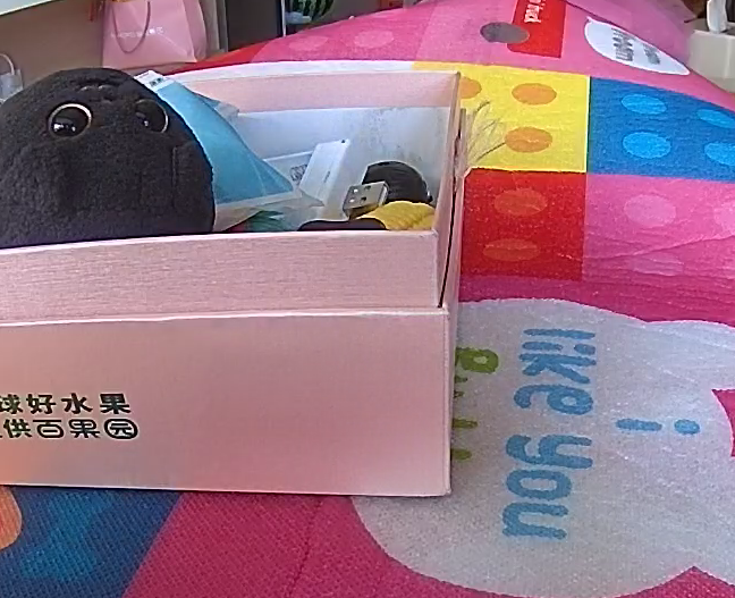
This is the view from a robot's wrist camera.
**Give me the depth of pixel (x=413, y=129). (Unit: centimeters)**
Pixel (x=413, y=129) sits about 32.8 centimeters away.

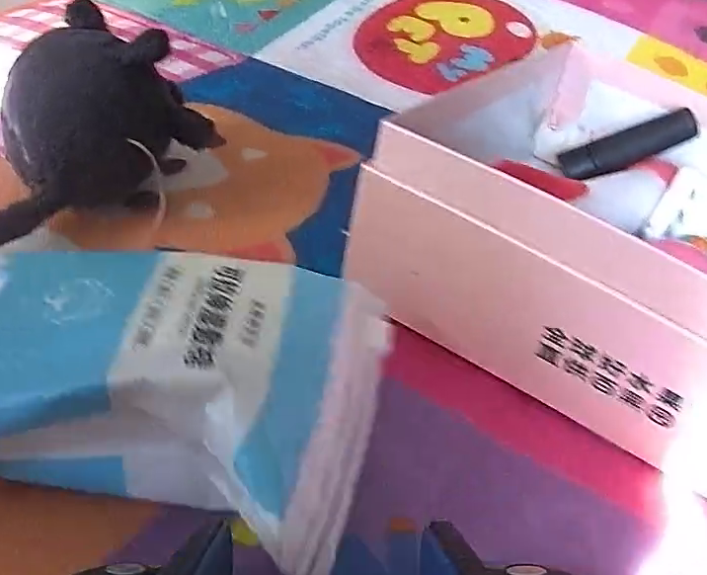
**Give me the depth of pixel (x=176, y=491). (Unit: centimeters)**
Pixel (x=176, y=491) sits about 17.1 centimeters away.

